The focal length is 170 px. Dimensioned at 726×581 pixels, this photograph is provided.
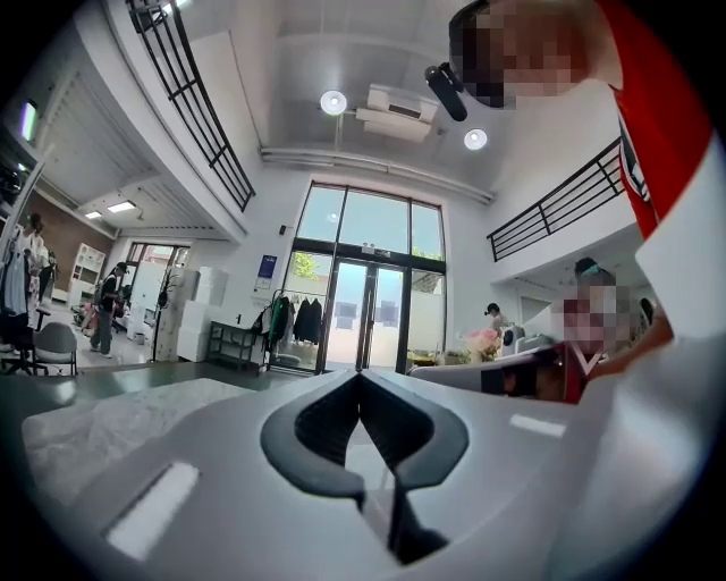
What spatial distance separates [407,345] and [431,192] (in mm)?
4188

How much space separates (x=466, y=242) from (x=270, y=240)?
15.969 ft

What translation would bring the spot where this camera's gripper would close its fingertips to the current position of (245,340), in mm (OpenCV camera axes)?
(-2090, 918, 2596)

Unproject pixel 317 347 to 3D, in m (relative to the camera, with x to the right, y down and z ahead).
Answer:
(-0.888, 1.240, 3.361)

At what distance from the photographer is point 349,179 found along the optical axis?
13.384ft

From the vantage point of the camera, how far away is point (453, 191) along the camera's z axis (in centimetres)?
434.4

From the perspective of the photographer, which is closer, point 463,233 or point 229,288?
point 229,288

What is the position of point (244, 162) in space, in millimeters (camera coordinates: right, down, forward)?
(-2577, -2787, 2879)

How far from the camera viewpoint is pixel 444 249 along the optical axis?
4.24 meters

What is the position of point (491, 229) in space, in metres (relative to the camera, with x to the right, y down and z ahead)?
(3.834, -1.692, 4.142)

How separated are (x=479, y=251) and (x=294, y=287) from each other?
480.5 cm

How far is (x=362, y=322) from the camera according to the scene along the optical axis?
3.57 m

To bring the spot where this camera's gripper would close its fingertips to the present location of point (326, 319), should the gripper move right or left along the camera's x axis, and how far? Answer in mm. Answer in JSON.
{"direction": "left", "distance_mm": 710}

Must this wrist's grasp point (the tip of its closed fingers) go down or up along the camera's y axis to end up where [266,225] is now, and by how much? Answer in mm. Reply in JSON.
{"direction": "up", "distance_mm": 1437}

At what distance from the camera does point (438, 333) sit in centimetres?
374.1

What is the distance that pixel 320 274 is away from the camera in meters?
3.61

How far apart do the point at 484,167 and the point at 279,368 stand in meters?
7.49

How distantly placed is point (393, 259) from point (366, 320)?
5.038ft

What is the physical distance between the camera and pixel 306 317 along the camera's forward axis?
2.99 m

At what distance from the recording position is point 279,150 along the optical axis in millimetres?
3374

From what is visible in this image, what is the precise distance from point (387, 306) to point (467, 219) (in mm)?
3554

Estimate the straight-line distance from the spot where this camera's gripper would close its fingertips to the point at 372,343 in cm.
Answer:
360.1

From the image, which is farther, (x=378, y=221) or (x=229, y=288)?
(x=378, y=221)

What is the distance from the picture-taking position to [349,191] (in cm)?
427.9
